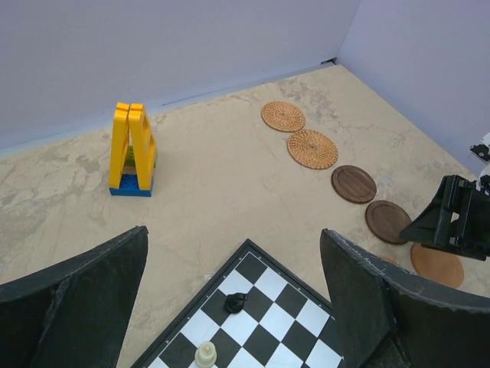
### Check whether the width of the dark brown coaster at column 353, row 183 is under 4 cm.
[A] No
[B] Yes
A

